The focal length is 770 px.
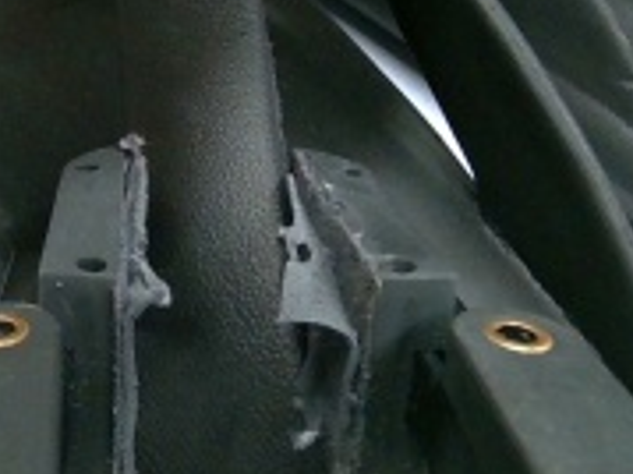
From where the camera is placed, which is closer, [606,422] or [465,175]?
[606,422]

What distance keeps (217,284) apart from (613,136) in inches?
5.41

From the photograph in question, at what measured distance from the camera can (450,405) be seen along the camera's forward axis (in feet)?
0.251

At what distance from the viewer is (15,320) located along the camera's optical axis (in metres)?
0.069

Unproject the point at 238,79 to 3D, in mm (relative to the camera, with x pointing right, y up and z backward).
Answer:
(-12, 24, -115)

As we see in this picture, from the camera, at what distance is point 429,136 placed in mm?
197

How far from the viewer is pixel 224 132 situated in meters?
0.108

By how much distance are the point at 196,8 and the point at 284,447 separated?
0.070 m

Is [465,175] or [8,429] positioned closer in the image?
[8,429]

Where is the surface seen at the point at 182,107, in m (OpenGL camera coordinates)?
(-0.020, 0.019, -0.111)

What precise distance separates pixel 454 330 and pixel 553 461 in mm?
17

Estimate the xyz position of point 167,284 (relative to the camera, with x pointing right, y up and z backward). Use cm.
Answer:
(-1.9, -0.6, -9.5)

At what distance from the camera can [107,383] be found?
0.078 metres

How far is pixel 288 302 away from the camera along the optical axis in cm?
9.3

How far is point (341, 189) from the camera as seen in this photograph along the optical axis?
0.099m

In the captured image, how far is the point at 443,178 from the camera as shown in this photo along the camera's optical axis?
0.192 meters

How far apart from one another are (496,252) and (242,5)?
8.9 centimetres

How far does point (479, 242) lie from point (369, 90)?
46 mm

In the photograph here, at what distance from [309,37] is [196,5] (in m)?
0.080

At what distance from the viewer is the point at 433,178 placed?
190mm
